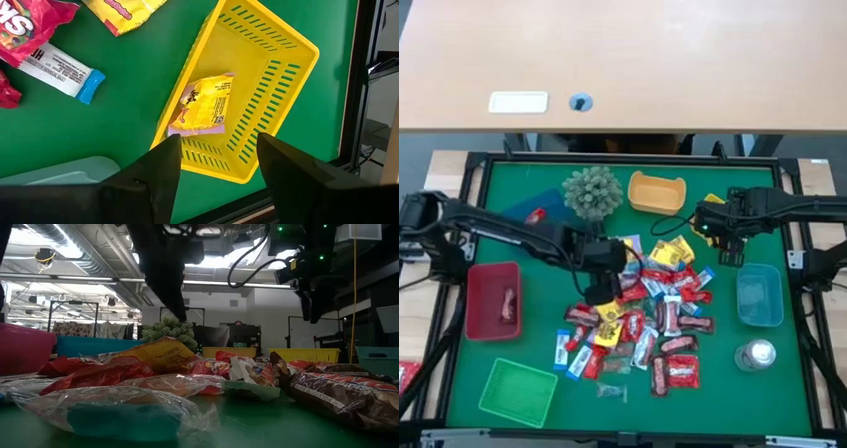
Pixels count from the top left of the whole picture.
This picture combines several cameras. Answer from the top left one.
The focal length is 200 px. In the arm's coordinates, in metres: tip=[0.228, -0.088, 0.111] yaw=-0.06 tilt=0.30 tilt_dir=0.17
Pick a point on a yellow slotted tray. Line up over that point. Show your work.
Yellow slotted tray: at (273, 68)
Where the gripper would land: (182, 105)
Offset right in the image ≈ 0.109 m
Offset up in the image ≈ 0.031 m
Image right, in the arm's axes = (cos(yaw), sin(yaw)) = (cos(-0.06), sin(-0.06)) = (0.998, -0.060)
Image up, in the arm's axes = (-sin(yaw), cos(yaw)) = (0.060, 0.998)
Move = offset right × image right + offset up × image up = 0.109 × (0.998, -0.060) + 0.031 × (0.060, 0.998) = (0.111, 0.024) m
New position = tip + move = (0.228, -0.088) + (0.111, 0.024) = (0.339, -0.064) m
Length of the move = √(0.111² + 0.024²) = 0.114 m
Lined up to begin with (within 0.02 m)? 0.114 ≥ 0.02, so no
